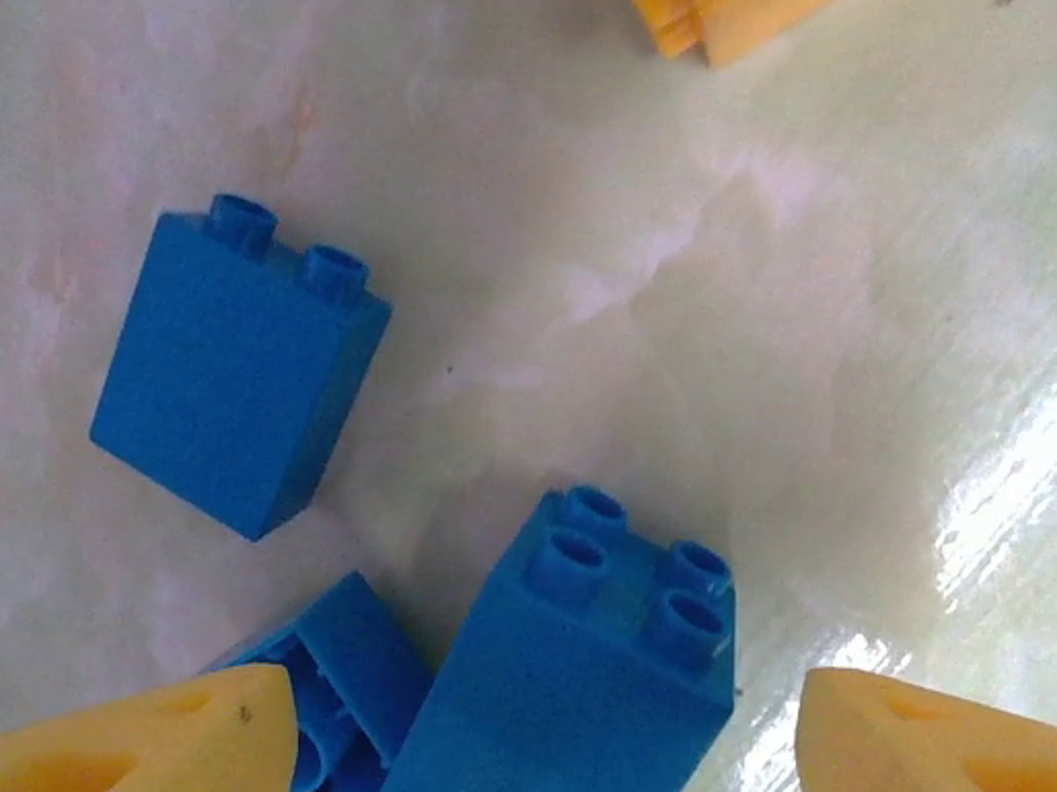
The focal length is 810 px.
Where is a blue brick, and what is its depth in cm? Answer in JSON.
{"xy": [249, 340], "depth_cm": 11.3}
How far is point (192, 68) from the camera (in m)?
0.122
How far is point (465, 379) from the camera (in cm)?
12.2
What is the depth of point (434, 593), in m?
0.131
